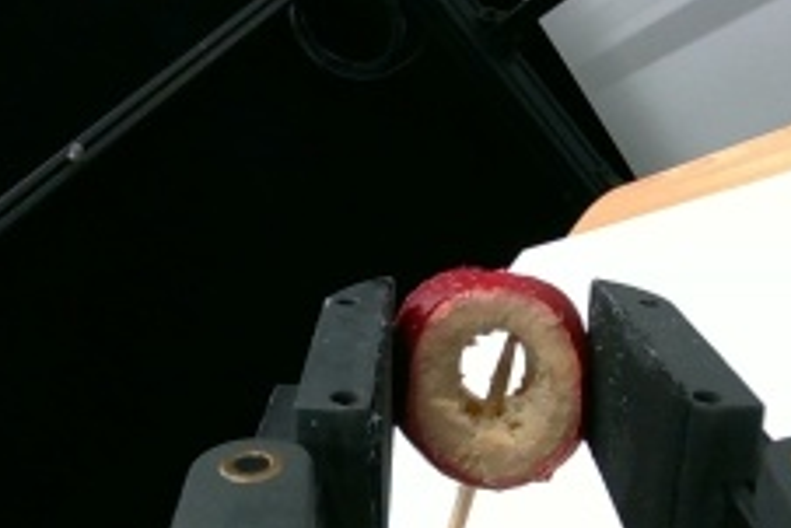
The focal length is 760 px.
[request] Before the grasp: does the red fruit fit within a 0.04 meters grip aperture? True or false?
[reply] true
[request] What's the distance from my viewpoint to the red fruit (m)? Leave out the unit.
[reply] 0.096
